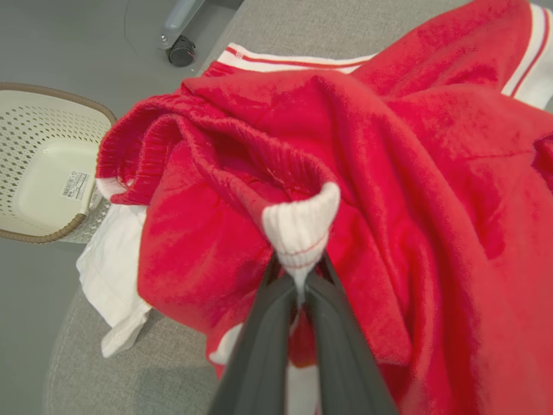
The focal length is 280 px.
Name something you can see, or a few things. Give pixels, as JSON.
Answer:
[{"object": "red garment", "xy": [445, 202]}]

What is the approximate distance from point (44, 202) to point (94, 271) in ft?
1.690

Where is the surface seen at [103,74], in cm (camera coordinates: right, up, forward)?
(-41.3, 31.9, 70.5)

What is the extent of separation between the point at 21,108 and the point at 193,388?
0.601m

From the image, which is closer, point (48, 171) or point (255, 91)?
point (255, 91)

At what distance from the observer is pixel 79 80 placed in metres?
0.707

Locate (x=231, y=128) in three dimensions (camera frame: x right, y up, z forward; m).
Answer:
(-0.022, 0.040, 0.144)

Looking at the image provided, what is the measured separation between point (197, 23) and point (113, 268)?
681 millimetres

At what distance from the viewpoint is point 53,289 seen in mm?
568

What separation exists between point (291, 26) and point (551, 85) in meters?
0.204

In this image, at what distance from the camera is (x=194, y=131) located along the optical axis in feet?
0.493

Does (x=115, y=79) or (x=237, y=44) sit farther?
(x=115, y=79)

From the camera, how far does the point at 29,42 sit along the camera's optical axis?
2.474ft

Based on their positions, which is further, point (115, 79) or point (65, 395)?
point (115, 79)

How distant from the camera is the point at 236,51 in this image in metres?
0.239

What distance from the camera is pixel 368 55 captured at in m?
0.223

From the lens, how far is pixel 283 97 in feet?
0.473

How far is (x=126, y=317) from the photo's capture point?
0.174 m
